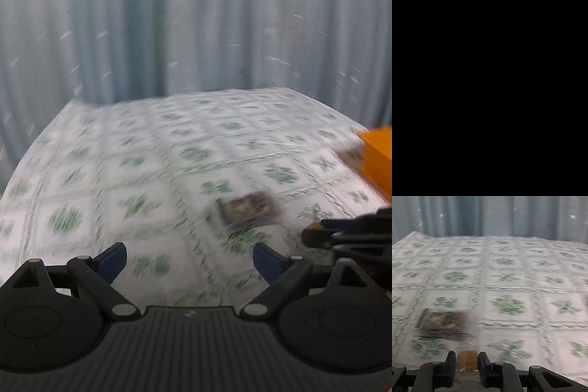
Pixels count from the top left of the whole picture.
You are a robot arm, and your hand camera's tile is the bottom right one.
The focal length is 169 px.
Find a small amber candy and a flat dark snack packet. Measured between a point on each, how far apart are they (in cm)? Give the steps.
Small amber candy: at (467, 360), depth: about 13.1 cm
Flat dark snack packet: at (445, 323), depth: about 21.1 cm
Gap in the image plane: about 3.7 cm
Depth gap = 21.1 - 13.1 = 8.0 cm
Straight-line distance = sqrt(gap in the image plane^2 + depth gap^2) = sqrt(3.7^2 + 8.0^2) = 8.8 cm
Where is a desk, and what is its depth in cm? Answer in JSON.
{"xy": [512, 277], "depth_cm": 32.0}
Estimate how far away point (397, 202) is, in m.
0.577
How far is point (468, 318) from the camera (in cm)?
21.6
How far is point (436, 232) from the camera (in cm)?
66.8
